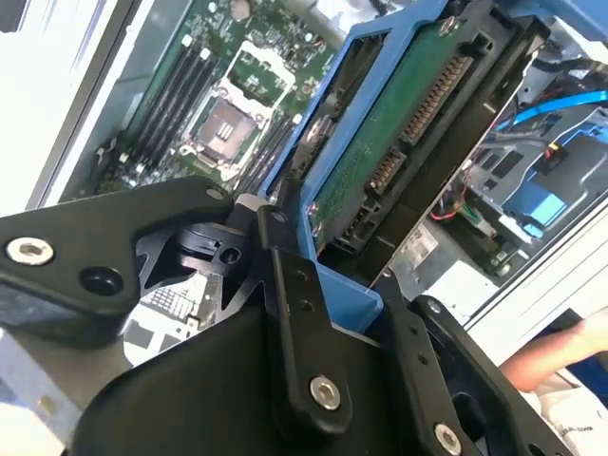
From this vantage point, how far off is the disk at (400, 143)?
Approx. 11.3 centimeters.
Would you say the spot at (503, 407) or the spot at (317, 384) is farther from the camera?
The spot at (503, 407).
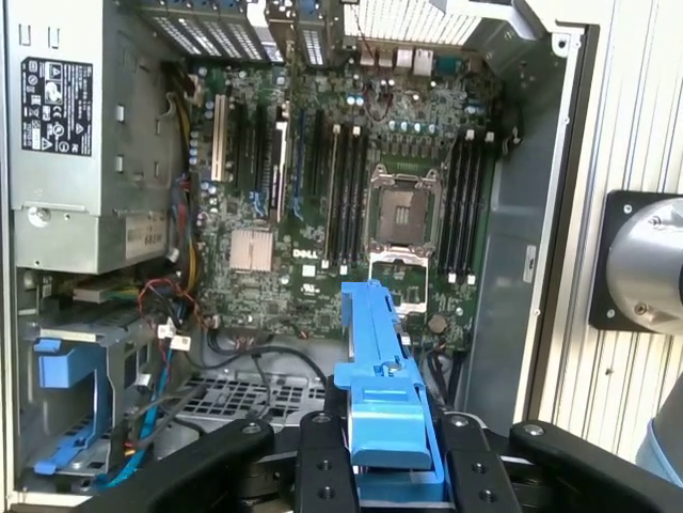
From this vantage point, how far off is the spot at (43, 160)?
Approx. 30.6 centimeters.
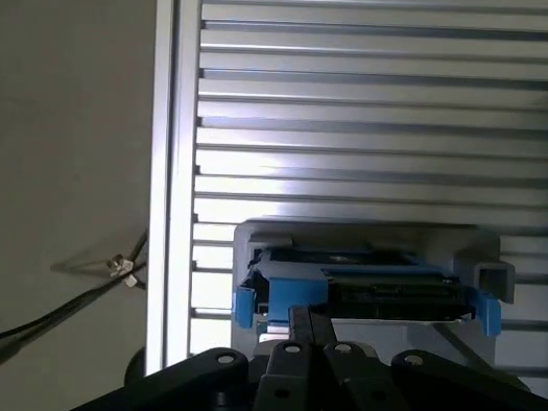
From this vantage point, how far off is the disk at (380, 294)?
Approx. 19.6 centimeters.
